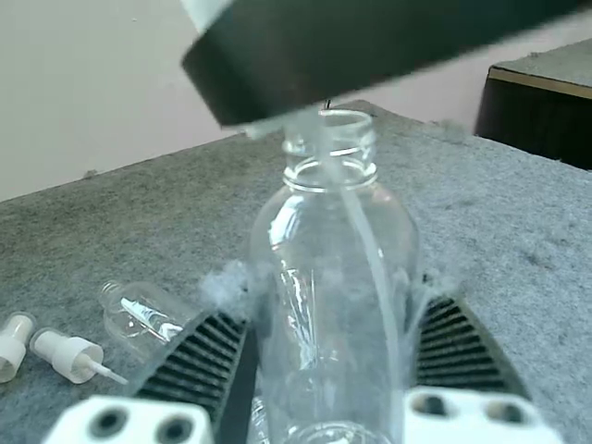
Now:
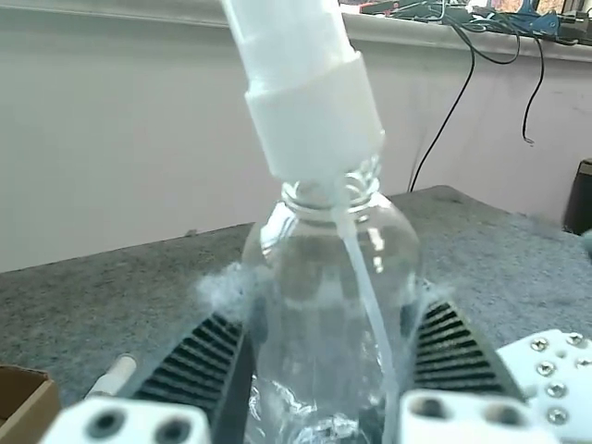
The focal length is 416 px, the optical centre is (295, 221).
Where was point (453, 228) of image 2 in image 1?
hidden
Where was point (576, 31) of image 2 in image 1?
out of view
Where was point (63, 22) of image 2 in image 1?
out of view
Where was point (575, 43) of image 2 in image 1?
out of view
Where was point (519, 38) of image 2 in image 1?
out of view
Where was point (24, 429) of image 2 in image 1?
out of view
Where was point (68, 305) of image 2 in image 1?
out of view
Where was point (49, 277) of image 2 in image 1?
out of view
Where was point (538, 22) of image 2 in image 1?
out of view
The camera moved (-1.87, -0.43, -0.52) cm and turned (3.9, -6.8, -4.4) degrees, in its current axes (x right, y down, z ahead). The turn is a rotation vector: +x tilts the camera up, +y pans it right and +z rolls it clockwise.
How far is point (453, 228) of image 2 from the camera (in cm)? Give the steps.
Match in image 1: hidden, so can't triangulate
Estimated depth ≈ 58.4 cm
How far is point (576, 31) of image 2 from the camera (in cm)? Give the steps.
Match in image 1: out of view, so can't triangulate
Estimated depth ≈ 86.2 cm
